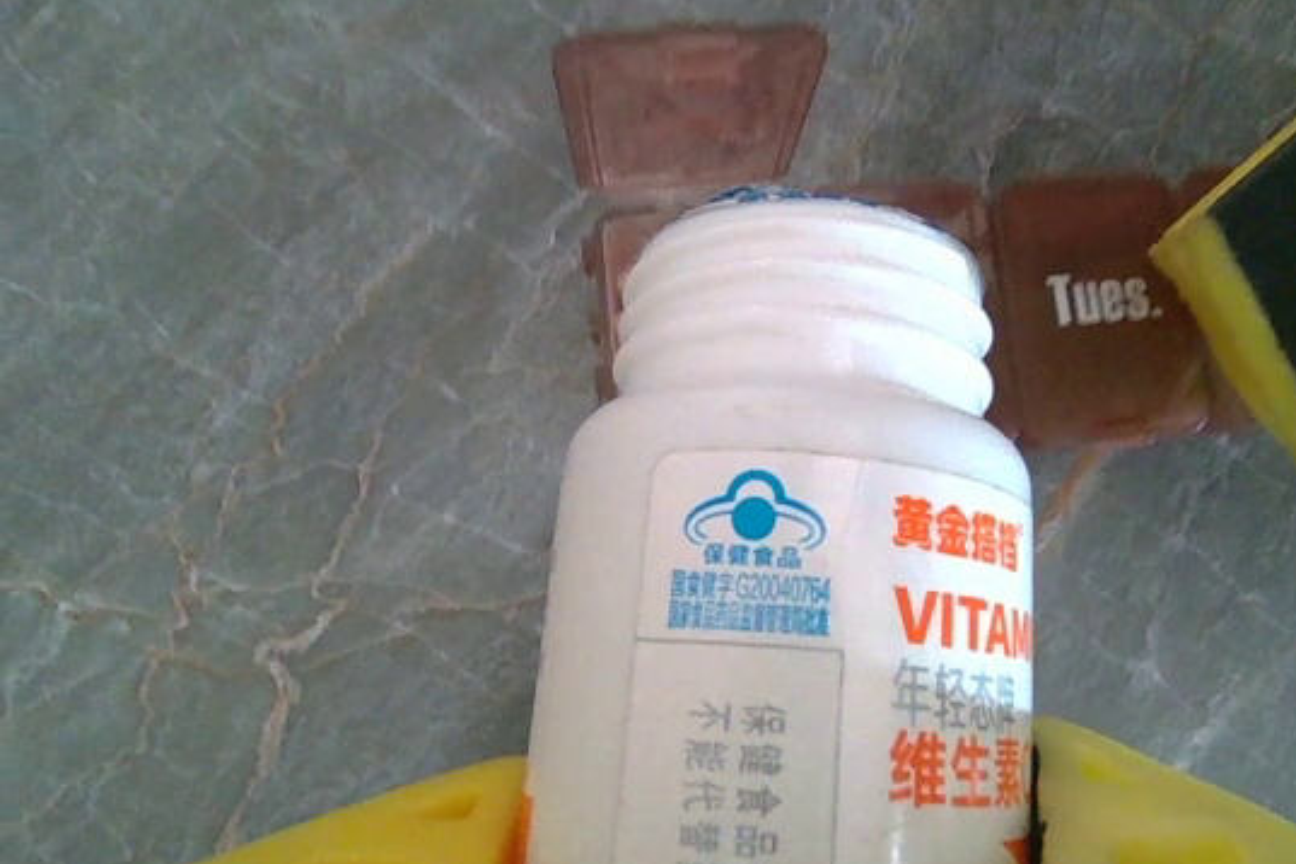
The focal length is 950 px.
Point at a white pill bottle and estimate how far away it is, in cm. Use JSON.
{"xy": [780, 785], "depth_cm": 6.3}
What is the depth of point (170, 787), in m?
0.133
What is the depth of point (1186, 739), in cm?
14.9
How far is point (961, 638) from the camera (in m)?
0.069
